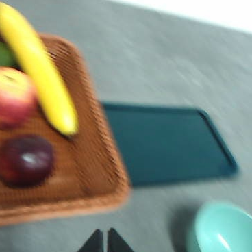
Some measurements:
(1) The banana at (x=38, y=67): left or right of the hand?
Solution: left
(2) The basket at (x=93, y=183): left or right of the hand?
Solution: left
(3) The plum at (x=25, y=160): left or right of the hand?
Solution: left
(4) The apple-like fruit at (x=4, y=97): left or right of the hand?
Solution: left
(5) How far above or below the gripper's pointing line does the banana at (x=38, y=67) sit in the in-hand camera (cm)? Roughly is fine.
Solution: up: 5
